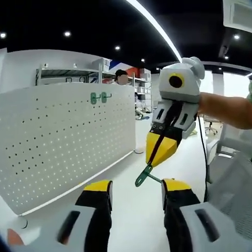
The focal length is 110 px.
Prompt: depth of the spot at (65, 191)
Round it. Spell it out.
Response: Thirty-one centimetres

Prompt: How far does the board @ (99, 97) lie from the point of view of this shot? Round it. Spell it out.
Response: Forty-one centimetres

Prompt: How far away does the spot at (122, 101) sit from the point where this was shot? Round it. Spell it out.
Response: Fifty-two centimetres

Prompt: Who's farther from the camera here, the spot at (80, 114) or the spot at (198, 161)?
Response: The spot at (198, 161)

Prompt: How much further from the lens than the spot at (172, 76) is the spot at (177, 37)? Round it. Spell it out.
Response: Two hundred three centimetres

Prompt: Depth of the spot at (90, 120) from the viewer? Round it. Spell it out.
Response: Thirty-nine centimetres

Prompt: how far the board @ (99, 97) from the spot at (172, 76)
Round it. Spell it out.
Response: Thirty-one centimetres

